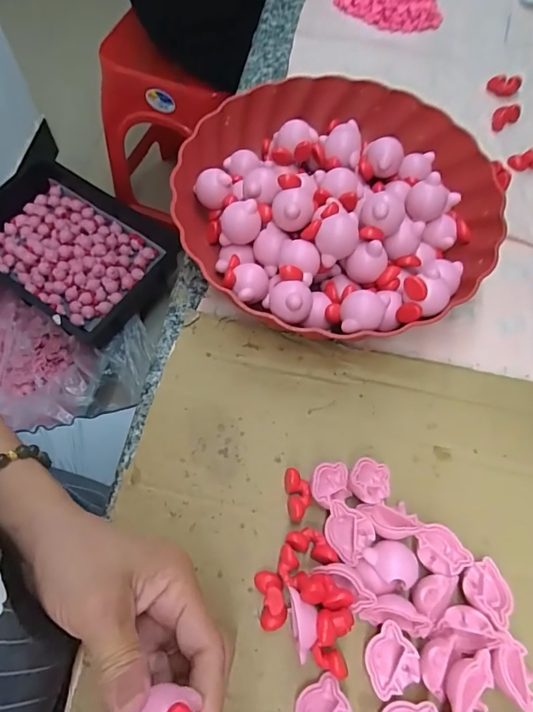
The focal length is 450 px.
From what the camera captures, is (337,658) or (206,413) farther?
(206,413)

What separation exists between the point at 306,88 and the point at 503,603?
1.369 feet

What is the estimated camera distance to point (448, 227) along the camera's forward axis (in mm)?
367

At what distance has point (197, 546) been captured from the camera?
27.5 cm

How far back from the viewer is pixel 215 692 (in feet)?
0.64

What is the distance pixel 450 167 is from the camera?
0.40 meters

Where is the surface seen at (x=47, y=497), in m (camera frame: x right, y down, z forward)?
(-0.124, 0.080, 0.243)

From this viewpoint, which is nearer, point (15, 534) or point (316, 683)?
point (15, 534)

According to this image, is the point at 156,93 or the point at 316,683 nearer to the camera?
the point at 316,683

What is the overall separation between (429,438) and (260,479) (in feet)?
0.40

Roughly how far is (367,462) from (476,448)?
8.2 cm

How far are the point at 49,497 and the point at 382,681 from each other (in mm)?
211

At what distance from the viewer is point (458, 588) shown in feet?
0.87

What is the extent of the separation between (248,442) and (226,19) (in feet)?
3.32

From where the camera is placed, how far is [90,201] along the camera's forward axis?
118.9cm

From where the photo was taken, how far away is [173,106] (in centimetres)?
92.0

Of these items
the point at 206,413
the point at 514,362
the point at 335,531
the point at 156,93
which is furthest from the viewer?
the point at 156,93

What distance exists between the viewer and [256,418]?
31.2 cm

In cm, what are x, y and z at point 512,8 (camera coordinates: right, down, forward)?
(30.2, -42.6, 59.2)

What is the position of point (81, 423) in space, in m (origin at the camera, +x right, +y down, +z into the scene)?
(-0.192, 0.071, 0.450)

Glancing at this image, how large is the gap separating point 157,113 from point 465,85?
662 millimetres

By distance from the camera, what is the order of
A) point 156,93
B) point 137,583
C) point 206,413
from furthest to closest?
1. point 156,93
2. point 206,413
3. point 137,583

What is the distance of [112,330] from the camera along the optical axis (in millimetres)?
1031
